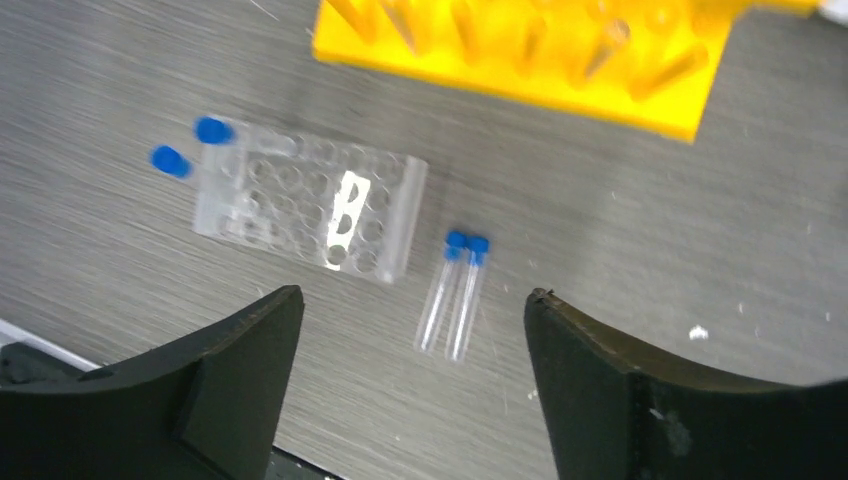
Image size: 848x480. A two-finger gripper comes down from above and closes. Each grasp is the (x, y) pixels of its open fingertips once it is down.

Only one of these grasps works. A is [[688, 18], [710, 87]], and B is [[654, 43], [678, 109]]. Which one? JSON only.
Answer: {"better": "B", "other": "slips"}

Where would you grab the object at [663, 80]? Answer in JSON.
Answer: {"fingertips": [[659, 45], [685, 98]]}

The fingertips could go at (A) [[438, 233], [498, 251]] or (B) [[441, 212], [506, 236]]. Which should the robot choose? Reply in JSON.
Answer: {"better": "A", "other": "slips"}

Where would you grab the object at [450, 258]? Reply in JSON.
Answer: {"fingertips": [[430, 239], [501, 254]]}

